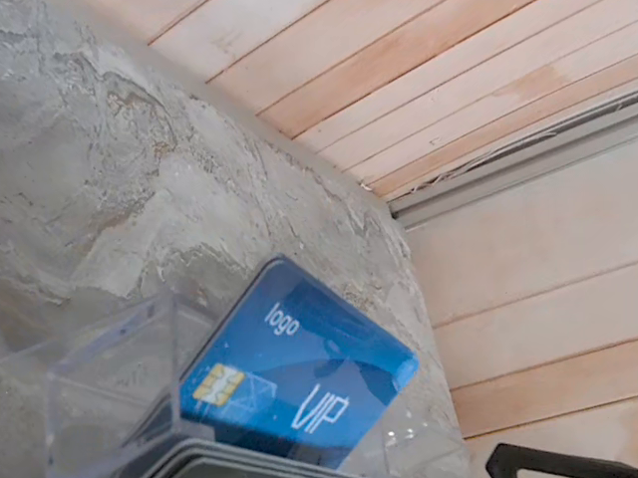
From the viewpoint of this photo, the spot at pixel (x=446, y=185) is 0.810 meters away.
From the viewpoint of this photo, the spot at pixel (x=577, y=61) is 0.647 meters away.
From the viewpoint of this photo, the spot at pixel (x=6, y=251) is 0.212 meters away.
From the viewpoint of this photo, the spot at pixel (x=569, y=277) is 0.776 meters away.
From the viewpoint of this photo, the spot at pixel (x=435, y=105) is 0.627 meters away.
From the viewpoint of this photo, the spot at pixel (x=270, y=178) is 0.447 meters away.
